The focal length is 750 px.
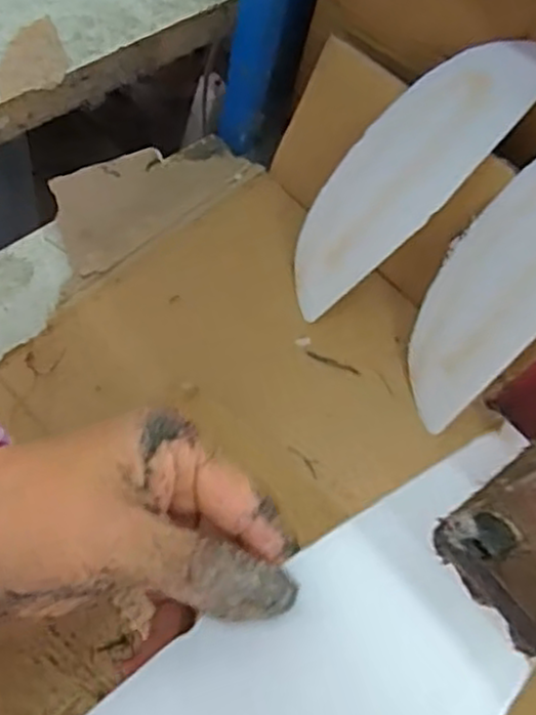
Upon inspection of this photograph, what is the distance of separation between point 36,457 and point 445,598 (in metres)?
0.132

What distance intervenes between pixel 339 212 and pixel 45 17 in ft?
0.933

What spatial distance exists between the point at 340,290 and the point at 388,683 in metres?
0.315

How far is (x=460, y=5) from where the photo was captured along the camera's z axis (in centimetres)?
43.5

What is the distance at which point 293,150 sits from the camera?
0.560 m

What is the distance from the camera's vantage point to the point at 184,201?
557 mm

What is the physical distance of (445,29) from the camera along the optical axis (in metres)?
0.448

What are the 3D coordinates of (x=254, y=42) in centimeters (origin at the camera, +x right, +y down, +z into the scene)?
(-1.1, -22.3, 51.2)

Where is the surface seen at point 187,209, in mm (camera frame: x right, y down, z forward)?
(-64, -114, 556)

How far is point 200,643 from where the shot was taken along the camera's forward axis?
0.804 ft

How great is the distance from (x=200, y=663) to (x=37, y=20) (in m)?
0.503

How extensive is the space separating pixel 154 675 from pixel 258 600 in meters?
0.044

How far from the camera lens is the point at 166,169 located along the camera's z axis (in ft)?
1.822

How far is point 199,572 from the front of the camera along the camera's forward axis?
23.5 cm

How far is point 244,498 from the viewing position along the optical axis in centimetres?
24.7

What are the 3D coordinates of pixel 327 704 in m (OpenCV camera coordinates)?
(0.015, 0.100, 0.235)

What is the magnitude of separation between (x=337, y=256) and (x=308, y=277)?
0.090 feet

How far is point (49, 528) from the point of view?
22.8 cm
